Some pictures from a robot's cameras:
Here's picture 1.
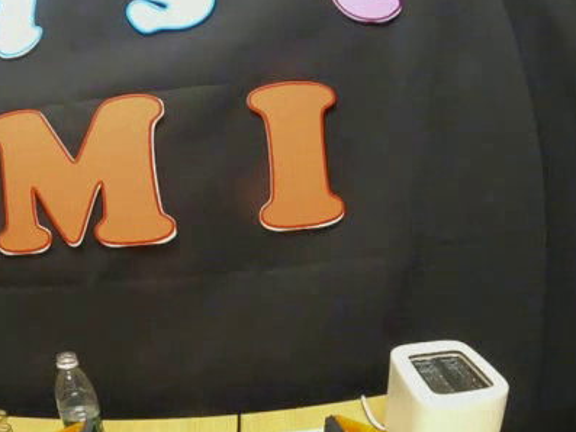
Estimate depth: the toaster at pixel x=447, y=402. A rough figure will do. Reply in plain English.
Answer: The toaster at pixel x=447, y=402 sits about 461 millimeters away.
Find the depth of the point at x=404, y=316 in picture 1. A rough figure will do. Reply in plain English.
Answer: 866 millimeters or so.
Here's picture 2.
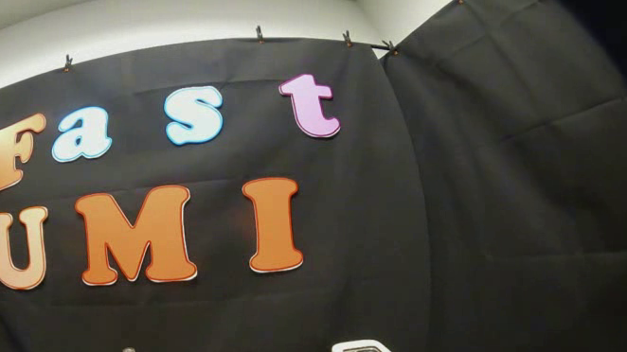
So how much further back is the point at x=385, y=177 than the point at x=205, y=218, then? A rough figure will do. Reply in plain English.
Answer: Close to 200 millimeters.
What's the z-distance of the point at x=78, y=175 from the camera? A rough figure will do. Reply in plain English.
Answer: I'd estimate 760 millimeters.
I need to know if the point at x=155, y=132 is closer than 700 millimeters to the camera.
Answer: no
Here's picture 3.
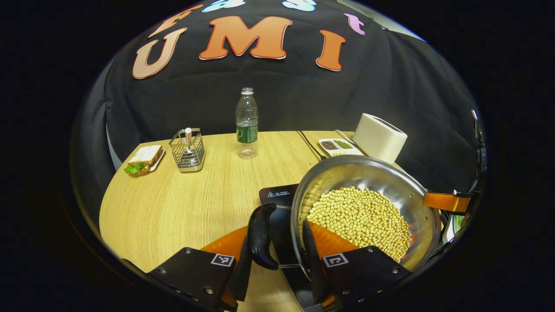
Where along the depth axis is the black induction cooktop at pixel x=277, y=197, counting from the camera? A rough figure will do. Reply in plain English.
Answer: Close to 210 millimeters.
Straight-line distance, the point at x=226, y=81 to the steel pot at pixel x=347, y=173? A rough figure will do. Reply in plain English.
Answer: Somewhere around 603 millimeters.
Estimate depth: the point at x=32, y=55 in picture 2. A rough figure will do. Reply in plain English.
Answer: Close to 921 millimeters.
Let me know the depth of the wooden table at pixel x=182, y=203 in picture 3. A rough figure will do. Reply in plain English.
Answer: The depth is 207 millimeters.
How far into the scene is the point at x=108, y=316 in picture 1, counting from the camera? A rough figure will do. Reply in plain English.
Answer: The camera is 806 millimeters from the point at x=108, y=316 in picture 1.
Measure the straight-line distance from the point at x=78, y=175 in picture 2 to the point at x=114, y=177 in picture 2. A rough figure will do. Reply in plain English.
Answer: ~135 millimeters
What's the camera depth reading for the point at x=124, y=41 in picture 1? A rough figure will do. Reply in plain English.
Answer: I'd estimate 830 millimeters.
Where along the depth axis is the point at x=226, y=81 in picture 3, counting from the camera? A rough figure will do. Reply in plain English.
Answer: Close to 490 millimeters.
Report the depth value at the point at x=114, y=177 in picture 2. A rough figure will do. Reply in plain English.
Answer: Depth: 794 millimeters.
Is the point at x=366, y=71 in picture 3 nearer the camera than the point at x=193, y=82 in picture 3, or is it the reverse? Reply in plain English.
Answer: The point at x=193, y=82 in picture 3, it seems.
